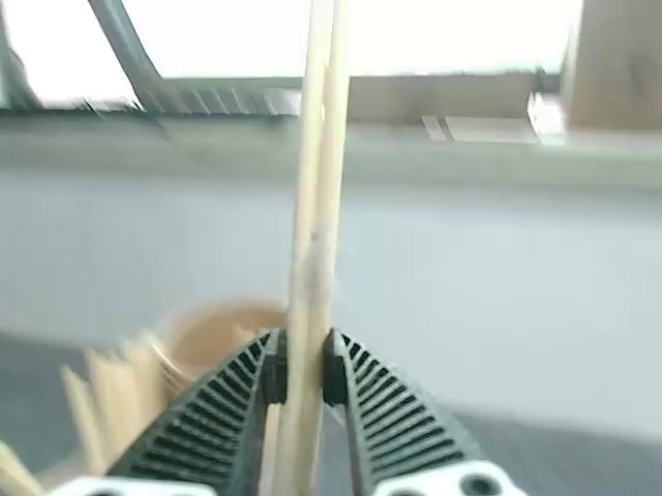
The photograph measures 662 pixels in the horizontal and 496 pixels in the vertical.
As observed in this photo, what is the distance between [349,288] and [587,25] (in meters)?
0.330

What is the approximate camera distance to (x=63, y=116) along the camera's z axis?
1.859 ft

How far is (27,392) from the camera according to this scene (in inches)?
21.16

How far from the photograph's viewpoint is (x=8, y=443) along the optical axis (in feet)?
1.461

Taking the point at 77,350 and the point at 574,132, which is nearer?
the point at 574,132

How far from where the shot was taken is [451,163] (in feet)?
1.437

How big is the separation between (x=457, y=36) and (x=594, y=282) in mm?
263

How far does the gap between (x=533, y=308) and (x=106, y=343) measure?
559 mm

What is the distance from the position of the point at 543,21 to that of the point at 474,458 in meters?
0.439

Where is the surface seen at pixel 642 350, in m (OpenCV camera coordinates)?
(0.276, 0.095, 0.433)

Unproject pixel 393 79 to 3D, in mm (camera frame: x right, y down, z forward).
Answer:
(46, -156, 430)

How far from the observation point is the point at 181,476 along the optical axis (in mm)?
76

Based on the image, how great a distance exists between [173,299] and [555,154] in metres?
0.473

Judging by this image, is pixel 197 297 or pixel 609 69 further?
pixel 197 297

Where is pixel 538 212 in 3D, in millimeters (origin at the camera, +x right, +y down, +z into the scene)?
(179, -33, 431)

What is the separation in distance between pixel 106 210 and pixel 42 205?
10.2 cm

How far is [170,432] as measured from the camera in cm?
8.7

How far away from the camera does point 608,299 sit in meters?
0.432

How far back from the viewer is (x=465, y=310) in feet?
1.576

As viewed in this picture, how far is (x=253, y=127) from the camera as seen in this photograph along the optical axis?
19.51 inches
